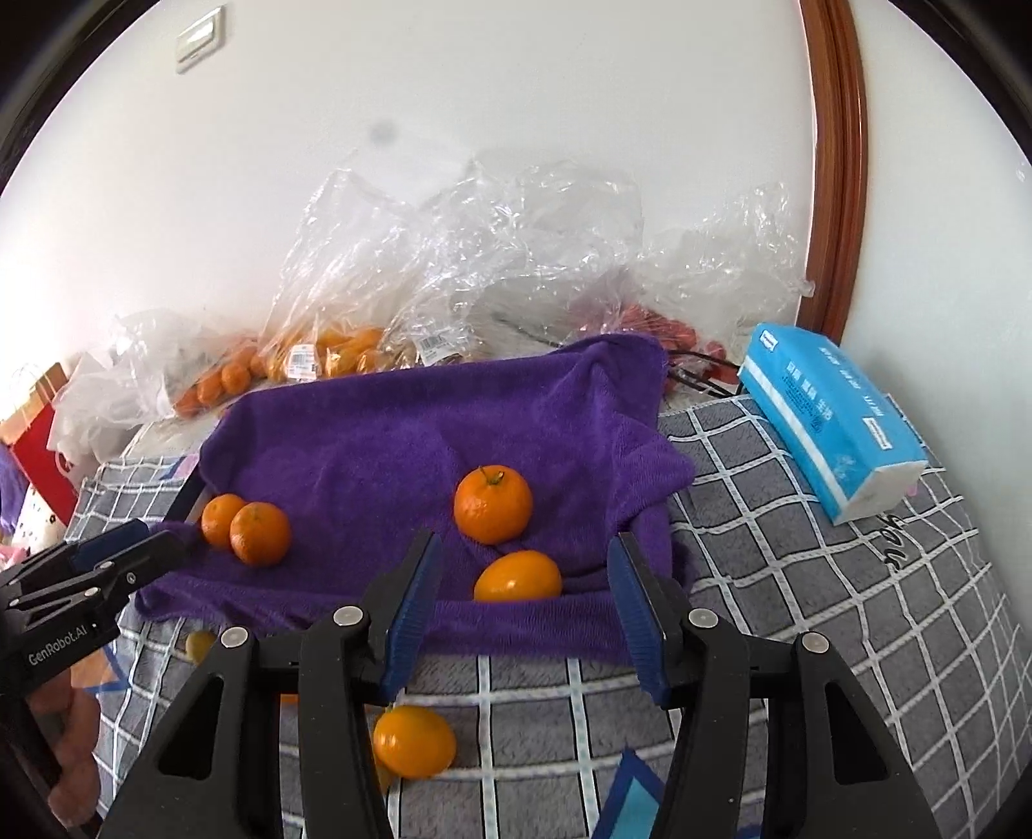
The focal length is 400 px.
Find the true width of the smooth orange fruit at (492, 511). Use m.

0.042 meters

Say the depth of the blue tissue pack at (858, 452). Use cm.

16.8 centimeters

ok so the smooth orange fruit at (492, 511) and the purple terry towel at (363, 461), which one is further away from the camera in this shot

The purple terry towel

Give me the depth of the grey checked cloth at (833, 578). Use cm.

16.1 centimeters

